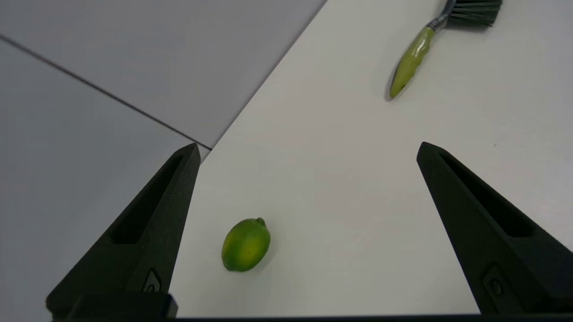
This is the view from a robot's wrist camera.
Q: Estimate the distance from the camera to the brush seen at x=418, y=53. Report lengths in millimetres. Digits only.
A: 434
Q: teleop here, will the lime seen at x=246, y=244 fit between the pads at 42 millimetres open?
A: No
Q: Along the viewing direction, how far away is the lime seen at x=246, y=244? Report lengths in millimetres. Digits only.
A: 416
